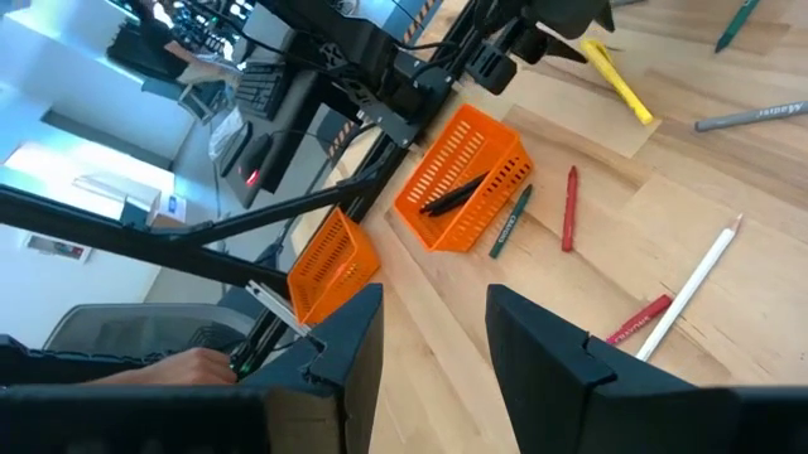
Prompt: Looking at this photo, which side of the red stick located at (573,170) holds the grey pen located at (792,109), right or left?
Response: Right

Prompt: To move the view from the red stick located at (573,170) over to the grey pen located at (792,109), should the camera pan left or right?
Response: Right

